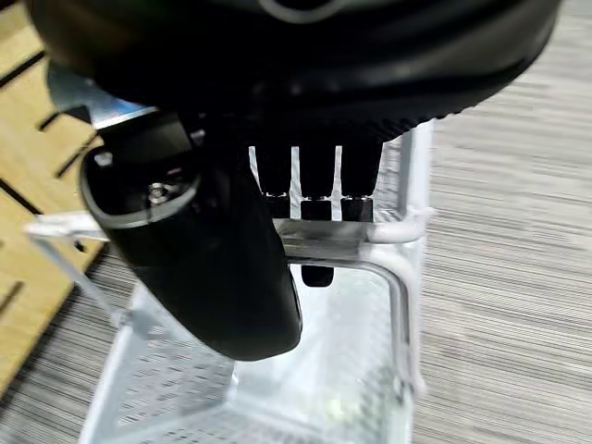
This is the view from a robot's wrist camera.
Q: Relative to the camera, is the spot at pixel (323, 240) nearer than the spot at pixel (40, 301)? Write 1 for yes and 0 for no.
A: 1
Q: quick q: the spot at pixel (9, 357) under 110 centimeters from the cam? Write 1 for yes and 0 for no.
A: 1
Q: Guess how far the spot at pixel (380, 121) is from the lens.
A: From the viewpoint of this photo, the spot at pixel (380, 121) is 6.3 centimeters away.
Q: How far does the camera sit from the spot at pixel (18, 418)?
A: From where the picture was taken, the spot at pixel (18, 418) is about 59.9 centimeters away.
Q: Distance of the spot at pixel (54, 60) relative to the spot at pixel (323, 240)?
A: The spot at pixel (323, 240) and the spot at pixel (54, 60) sit about 8.4 centimeters from each other.
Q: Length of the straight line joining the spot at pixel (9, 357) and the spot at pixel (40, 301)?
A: The estimated distance from the spot at pixel (40, 301) to the spot at pixel (9, 357) is 11.4 centimeters.
